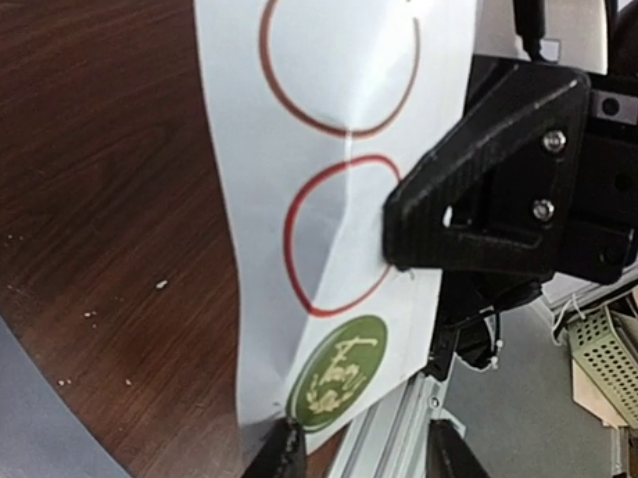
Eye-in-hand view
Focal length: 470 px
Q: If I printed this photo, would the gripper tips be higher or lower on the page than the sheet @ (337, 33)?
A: lower
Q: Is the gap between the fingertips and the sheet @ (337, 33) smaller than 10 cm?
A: yes
